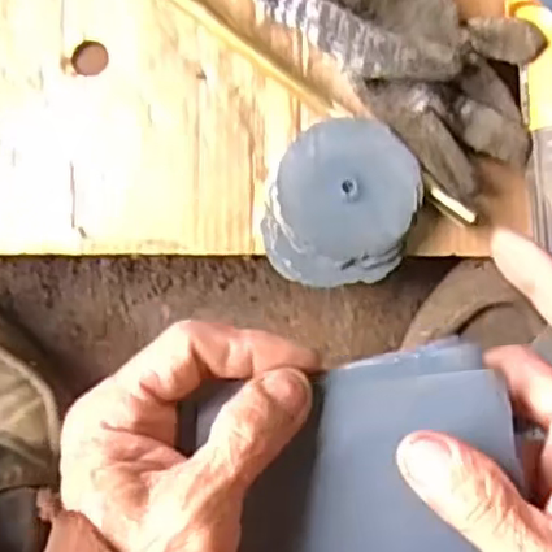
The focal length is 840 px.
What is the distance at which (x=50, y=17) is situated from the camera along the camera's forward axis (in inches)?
22.76

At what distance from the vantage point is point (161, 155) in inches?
22.80

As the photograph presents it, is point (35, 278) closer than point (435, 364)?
No

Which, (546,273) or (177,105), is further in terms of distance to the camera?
(177,105)

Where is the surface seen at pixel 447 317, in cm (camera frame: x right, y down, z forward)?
(12.1, 2.9, 58.3)

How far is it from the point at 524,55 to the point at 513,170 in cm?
7.8

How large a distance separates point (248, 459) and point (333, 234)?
0.304 meters

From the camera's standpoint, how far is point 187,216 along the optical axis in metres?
0.577

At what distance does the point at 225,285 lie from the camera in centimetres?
62.4

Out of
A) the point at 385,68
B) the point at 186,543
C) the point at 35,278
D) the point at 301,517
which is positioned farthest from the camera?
the point at 35,278

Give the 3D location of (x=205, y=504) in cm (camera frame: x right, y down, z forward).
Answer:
(-2.3, 7.4, 27.5)

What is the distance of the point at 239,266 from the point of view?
0.624 m

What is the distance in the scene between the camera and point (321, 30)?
555 mm

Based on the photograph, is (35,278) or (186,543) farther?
(35,278)

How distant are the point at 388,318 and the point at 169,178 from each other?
19.3 centimetres

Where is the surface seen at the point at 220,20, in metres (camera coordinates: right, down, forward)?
(-0.038, -0.177, 0.581)

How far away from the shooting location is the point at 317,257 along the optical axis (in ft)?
1.895

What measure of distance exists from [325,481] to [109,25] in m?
0.390

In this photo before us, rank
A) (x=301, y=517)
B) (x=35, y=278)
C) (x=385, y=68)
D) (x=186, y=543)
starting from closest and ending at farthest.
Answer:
(x=186, y=543)
(x=301, y=517)
(x=385, y=68)
(x=35, y=278)

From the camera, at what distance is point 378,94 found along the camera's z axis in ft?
1.864

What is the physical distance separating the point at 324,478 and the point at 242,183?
0.309 metres

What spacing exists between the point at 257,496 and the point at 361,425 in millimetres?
46

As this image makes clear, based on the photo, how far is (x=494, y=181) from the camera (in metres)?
0.581
